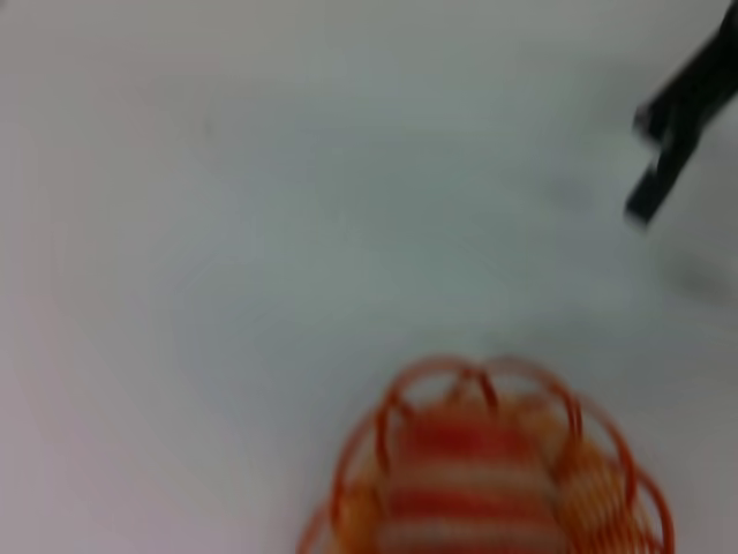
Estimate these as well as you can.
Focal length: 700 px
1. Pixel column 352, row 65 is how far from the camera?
Approximately 36.9 centimetres.
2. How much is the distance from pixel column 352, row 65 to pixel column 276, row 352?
About 16.1 centimetres.
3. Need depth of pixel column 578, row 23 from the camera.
Approximately 37.4 centimetres.
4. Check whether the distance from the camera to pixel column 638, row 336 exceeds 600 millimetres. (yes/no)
No
